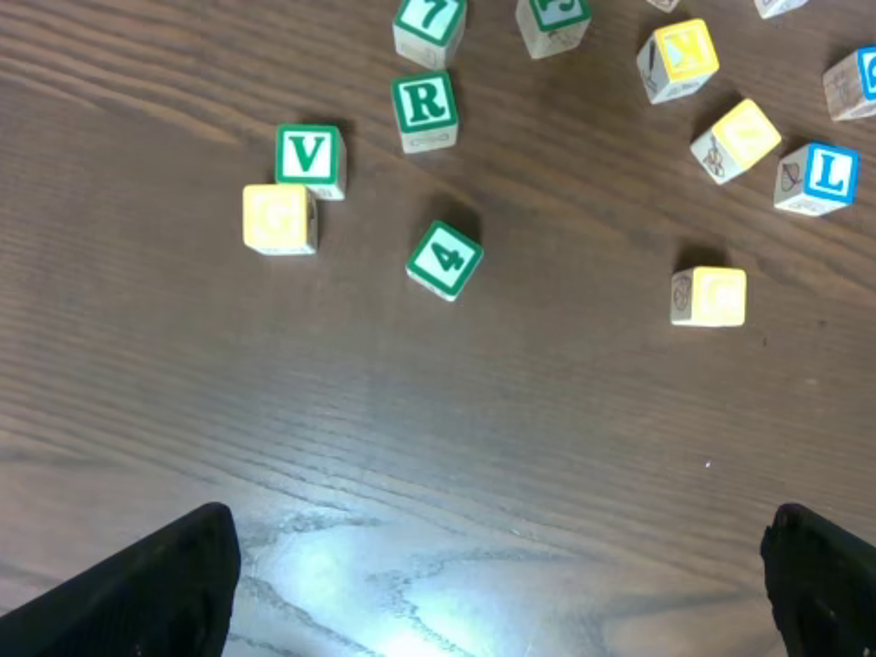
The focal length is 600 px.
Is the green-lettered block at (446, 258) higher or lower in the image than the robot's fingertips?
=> Higher.
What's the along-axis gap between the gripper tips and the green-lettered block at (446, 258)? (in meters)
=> Around 0.214 meters.
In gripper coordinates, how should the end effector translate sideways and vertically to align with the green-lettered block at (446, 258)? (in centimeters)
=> 2.5 centimeters to the left, 2.8 centimeters down.
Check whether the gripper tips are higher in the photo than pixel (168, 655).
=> Yes.
